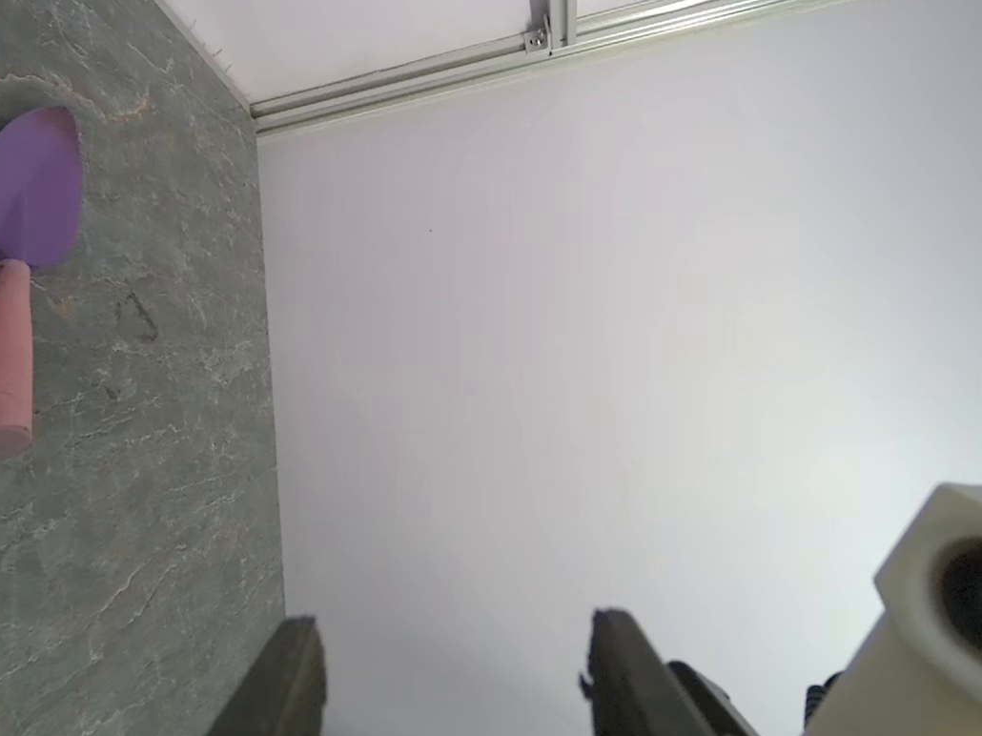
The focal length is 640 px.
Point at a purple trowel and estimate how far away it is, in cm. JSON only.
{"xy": [29, 179], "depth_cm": 38.5}
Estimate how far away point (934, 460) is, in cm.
63.9
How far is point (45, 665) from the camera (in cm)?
34.4
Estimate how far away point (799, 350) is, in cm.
68.2
